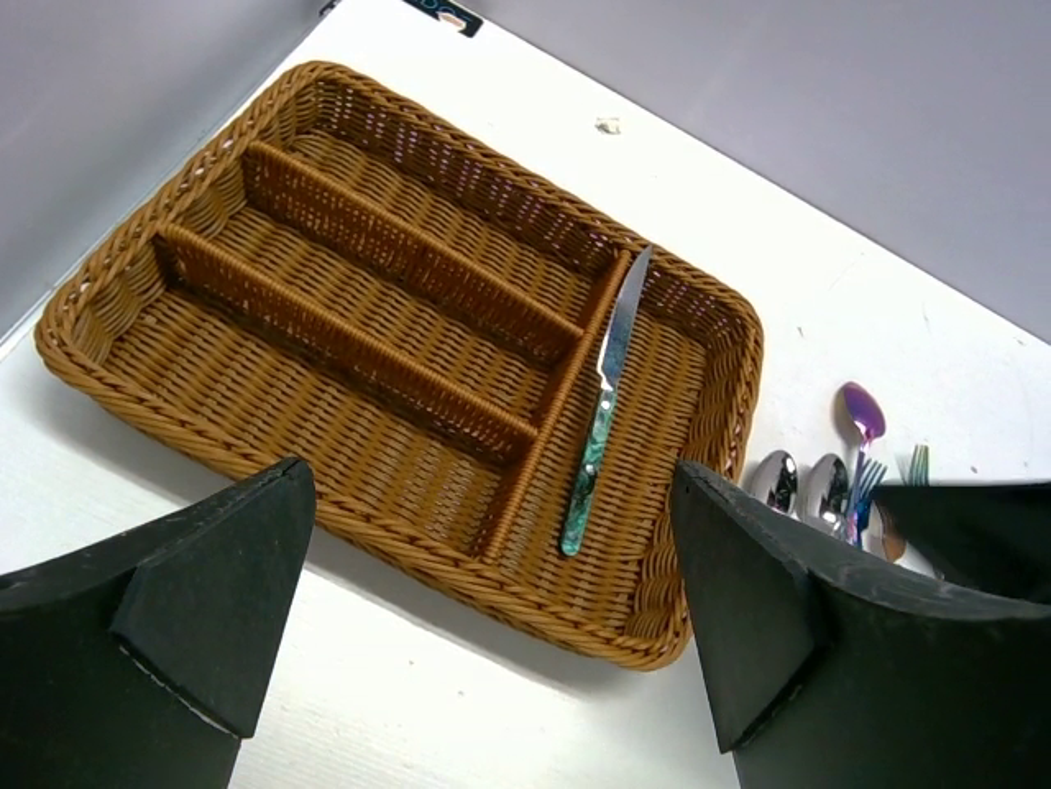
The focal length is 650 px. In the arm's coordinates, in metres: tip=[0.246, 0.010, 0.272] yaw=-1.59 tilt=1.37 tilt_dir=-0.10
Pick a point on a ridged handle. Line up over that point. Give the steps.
Ridged handle: pixel (575, 526)
Where the gripper would land: (351, 624)
Error right in the image: about 0.134 m
Error up in the image: about 0.064 m
Image right, in the arm's axes = (cos(yaw), sin(yaw)) = (cos(-1.59), sin(-1.59)) = (-0.019, -1.000)
Image up, in the arm's axes = (-sin(yaw), cos(yaw)) = (1.000, -0.019)
Move = error right * image right + error up * image up = 0.134 * (-0.019, -1.000) + 0.064 * (1.000, -0.019) = (0.061, -0.135) m
Target = tip + move = (0.246, 0.010) + (0.061, -0.135) = (0.307, -0.125) m
Length of the move = sqrt(0.061^2 + (-0.135)^2) = 0.148 m
Lined up already (within 0.02 m)? 0.148 >= 0.02, so no
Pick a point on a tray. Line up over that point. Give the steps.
Tray: pixel (352, 291)
Where the gripper would land: (351, 624)
Error right in the image: about -0.025 m
Error up in the image: about 0.218 m
Image right, in the arm's axes = (cos(yaw), sin(yaw)) = (cos(-1.59), sin(-1.59)) = (-0.019, -1.000)
Image up, in the arm's axes = (-sin(yaw), cos(yaw)) = (1.000, -0.019)
Move = error right * image right + error up * image up = -0.025 * (-0.019, -1.000) + 0.218 * (1.000, -0.019) = (0.218, 0.021) m
Target = tip + move = (0.246, 0.010) + (0.218, 0.021) = (0.464, 0.031) m
Length of the move = sqrt(0.218^2 + 0.021^2) = 0.219 m
Lined up already (within 0.02 m)? 0.219 >= 0.02, so no
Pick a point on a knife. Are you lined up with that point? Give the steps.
Knife: pixel (618, 332)
Where the gripper would land: (351, 624)
Error right in the image: about 0.159 m
Error up in the image: about 0.199 m
Image right, in the arm's axes = (cos(yaw), sin(yaw)) = (cos(-1.59), sin(-1.59)) = (-0.019, -1.000)
Image up, in the arm's axes = (-sin(yaw), cos(yaw)) = (1.000, -0.019)
Move = error right * image right + error up * image up = 0.159 * (-0.019, -1.000) + 0.199 * (1.000, -0.019) = (0.196, -0.163) m
Target = tip + move = (0.246, 0.010) + (0.196, -0.163) = (0.442, -0.153) m
Length of the move = sqrt(0.196^2 + (-0.163)^2) = 0.255 m
Lined up (within 0.02 m)? 0.255 >= 0.02, so no
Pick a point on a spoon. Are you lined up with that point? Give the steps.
Spoon: pixel (775, 480)
Where the gripper would land: (351, 624)
Error right in the image: about 0.296 m
Error up in the image: about 0.111 m
Image right, in the arm's axes = (cos(yaw), sin(yaw)) = (cos(-1.59), sin(-1.59)) = (-0.019, -1.000)
Image up, in the arm's axes = (-sin(yaw), cos(yaw)) = (1.000, -0.019)
Move = error right * image right + error up * image up = 0.296 * (-0.019, -1.000) + 0.111 * (1.000, -0.019) = (0.105, -0.298) m
Target = tip + move = (0.246, 0.010) + (0.105, -0.298) = (0.351, -0.288) m
Length of the move = sqrt(0.105^2 + (-0.298)^2) = 0.316 m
Lined up (within 0.02 m)? 0.316 >= 0.02, so no
